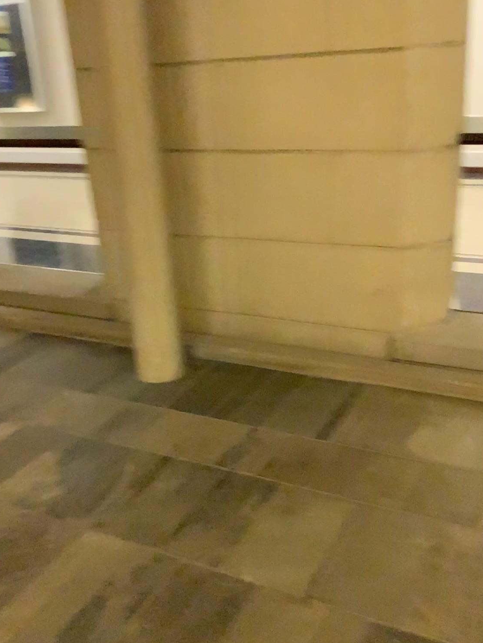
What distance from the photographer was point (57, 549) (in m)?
2.07

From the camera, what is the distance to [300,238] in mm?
3196

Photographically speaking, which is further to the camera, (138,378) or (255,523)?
(138,378)

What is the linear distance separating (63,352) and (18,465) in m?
1.05

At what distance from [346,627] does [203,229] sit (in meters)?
2.15

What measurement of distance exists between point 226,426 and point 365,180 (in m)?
1.20

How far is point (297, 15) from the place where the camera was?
2.83 meters

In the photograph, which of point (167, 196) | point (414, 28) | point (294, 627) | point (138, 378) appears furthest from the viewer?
point (167, 196)

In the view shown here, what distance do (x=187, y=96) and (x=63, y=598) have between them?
2.26 meters

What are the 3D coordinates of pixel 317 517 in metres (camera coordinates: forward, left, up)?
(2.15, -0.24, -0.61)

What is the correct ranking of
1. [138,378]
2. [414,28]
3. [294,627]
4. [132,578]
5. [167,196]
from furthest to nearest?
[167,196] → [138,378] → [414,28] → [132,578] → [294,627]

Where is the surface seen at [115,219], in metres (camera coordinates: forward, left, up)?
(3.66, 0.67, 0.54)

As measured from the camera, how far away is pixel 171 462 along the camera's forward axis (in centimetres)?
250

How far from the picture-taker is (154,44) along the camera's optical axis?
3.18m

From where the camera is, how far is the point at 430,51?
8.83ft

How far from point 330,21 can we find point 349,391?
149 centimetres

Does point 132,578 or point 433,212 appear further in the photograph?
point 433,212

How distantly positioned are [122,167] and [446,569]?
1944mm

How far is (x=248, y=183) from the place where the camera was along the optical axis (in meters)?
3.22

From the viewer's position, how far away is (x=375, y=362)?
3.09 metres

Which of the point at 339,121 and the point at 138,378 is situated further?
the point at 138,378

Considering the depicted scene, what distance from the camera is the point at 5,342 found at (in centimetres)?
366

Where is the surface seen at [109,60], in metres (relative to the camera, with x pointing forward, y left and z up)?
(2.66, 0.51, 1.00)
